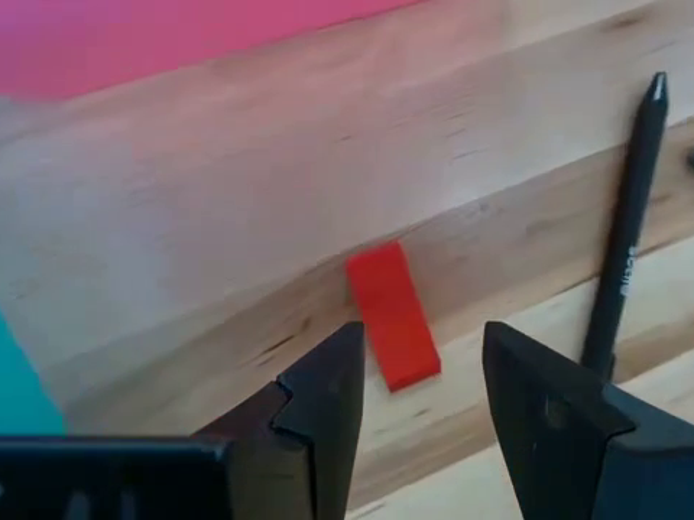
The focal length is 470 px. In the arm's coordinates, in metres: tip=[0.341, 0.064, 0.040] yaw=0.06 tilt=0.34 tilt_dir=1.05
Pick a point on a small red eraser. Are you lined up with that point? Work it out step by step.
Small red eraser: at (378, 267)
Going straight down, the gripper lands at: (389, 309)
Gap right in the image ≈ -0.004 m
Gap up in the image ≈ 0.014 m
Image right, in the arm's axes = (cos(yaw), sin(yaw)) = (cos(0.06), sin(0.06)) = (0.998, 0.060)
Image up, in the arm's axes = (-sin(yaw), cos(yaw)) = (-0.060, 0.998)
Move = gap right · image right + gap up · image up = -0.004 · (0.998, 0.060) + 0.014 · (-0.060, 0.998) = (-0.005, 0.014) m
Target = tip + move = (0.341, 0.064) + (-0.005, 0.014) = (0.336, 0.078) m
Length of the move = √((-0.005)² + 0.014²) = 0.015 m
Lined up (within 0.02 m)? 0.015 < 0.02, so yes
